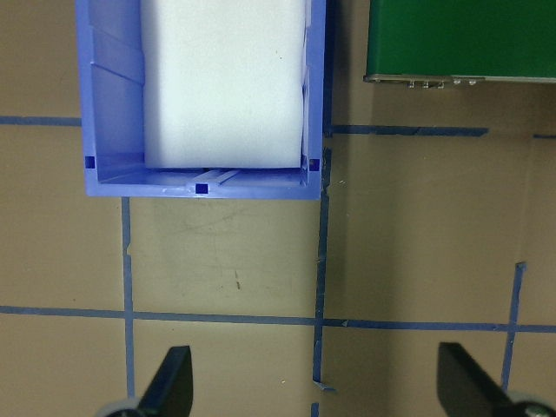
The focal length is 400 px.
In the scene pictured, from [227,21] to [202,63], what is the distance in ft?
0.165

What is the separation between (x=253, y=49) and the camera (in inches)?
16.67

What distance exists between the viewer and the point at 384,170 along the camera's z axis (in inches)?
18.48

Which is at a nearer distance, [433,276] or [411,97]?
[411,97]

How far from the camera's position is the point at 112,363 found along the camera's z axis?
0.522 metres

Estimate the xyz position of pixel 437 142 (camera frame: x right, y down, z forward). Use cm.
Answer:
(17.9, -7.7, 46.2)

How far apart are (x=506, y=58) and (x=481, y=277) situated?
25.1 cm

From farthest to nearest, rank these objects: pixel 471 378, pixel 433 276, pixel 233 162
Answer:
pixel 433 276
pixel 233 162
pixel 471 378

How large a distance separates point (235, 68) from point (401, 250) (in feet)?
0.931

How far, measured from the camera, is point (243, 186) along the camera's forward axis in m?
0.341

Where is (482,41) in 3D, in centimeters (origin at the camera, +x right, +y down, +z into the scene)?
(18.9, -15.8, 37.7)

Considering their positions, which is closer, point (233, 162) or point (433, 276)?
point (233, 162)

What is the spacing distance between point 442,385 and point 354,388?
1.367ft

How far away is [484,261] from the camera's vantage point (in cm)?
48.2

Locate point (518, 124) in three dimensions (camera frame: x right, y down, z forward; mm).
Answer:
(269, -96, 455)

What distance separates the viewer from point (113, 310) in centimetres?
51.0

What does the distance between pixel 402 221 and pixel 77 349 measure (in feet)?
1.455

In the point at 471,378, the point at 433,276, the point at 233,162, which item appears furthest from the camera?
the point at 433,276

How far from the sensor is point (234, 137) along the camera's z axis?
437 mm

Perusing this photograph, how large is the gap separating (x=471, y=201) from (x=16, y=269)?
56.5cm

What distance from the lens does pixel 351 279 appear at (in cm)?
49.2

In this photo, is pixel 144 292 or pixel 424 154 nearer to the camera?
pixel 424 154

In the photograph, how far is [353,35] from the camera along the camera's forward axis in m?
0.446
